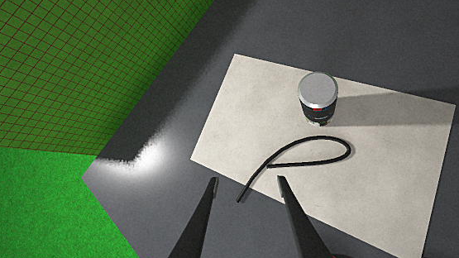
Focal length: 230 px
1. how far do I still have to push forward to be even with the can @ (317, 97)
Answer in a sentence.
To be level with the can @ (317, 97), the gripper must still advance 15.3 centimeters.
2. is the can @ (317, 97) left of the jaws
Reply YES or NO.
NO.
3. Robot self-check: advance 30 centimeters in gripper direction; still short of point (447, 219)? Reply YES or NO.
NO.
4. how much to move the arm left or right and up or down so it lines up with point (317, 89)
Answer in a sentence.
The end effector points straight at point (317, 89) after shifting 9.5 centimeters to the right and 3.8 centimeters up.
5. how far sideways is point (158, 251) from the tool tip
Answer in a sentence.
For the fingers to line up with point (158, 251), the hand should shift 17.0 centimeters to the left.
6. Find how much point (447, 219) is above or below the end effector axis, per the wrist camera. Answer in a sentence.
In the end effector frame, the vertical misalignment between the approach axis and point (447, 219) is 15.0 centimeters down.
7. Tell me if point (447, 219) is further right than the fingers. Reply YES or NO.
YES.
